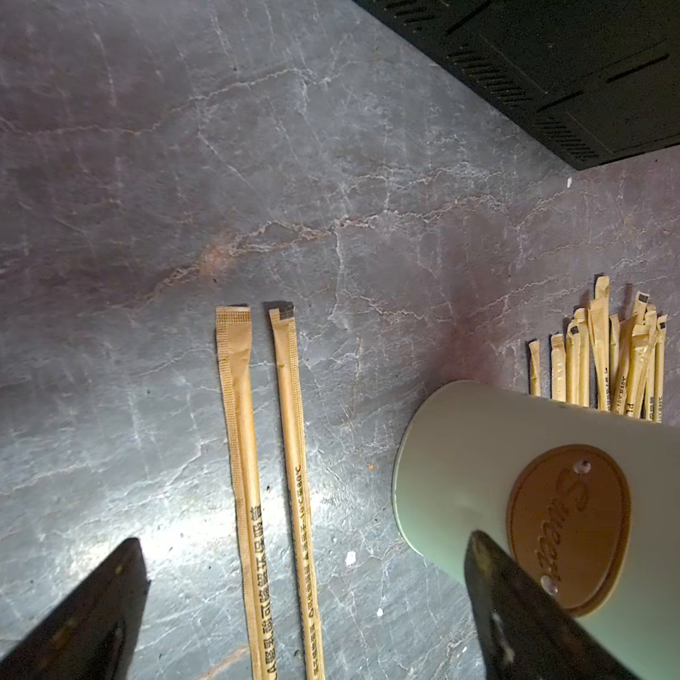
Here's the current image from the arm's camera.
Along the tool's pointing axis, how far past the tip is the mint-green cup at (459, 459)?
Close to 7.9 centimeters.

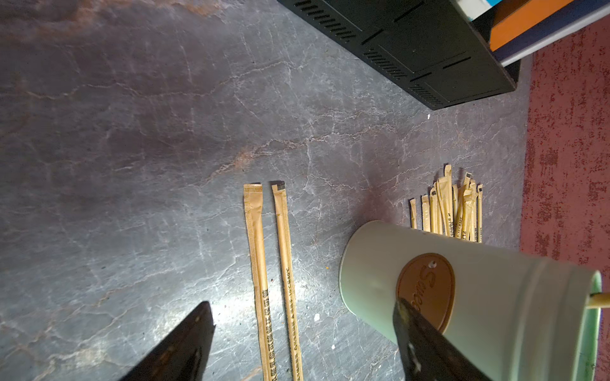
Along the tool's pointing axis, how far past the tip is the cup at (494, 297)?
Close to 2.5 centimeters.

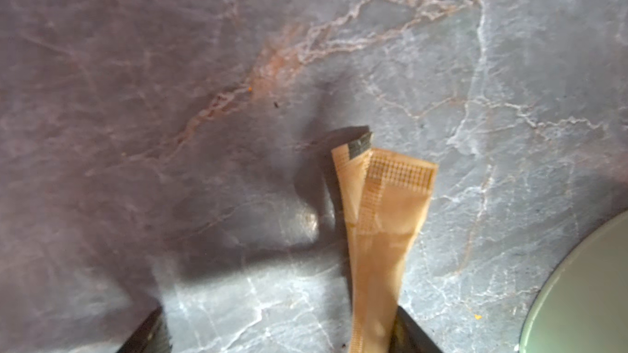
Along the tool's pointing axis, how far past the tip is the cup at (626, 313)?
Close to 1.1 centimeters.

